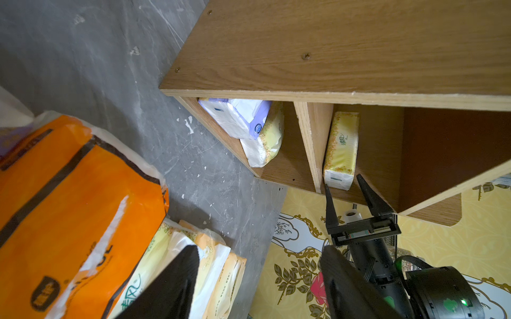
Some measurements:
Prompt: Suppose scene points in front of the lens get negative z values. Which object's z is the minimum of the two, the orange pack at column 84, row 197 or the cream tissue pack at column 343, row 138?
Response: The cream tissue pack

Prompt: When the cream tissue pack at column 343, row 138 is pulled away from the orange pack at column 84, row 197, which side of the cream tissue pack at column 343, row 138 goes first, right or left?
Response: Right

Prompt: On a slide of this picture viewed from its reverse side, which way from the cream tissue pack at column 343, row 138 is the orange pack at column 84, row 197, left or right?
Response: Right

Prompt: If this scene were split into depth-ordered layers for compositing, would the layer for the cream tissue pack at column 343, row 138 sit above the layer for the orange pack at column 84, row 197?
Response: No

